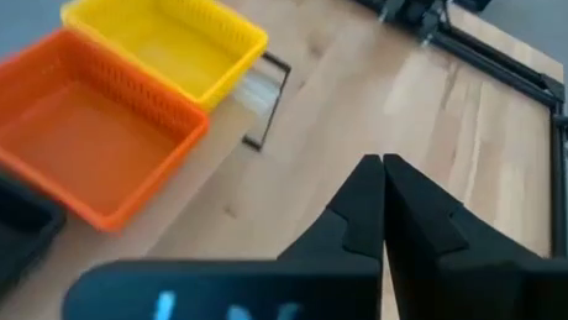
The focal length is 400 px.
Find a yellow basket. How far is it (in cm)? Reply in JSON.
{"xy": [172, 31], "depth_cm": 43.2}
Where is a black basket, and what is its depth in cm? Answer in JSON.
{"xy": [3, 223], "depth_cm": 29.7}
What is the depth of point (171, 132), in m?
0.358
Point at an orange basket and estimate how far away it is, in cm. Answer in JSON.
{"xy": [73, 119], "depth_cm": 34.7}
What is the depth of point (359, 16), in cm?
84.2
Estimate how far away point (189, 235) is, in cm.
46.8
